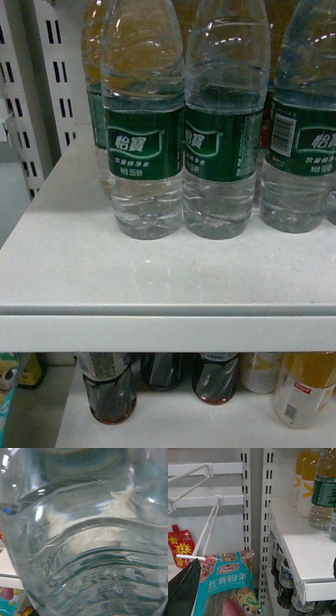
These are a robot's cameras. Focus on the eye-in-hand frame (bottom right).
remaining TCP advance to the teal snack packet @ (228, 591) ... 0.24 m
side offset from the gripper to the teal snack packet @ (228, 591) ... 0.08 m left
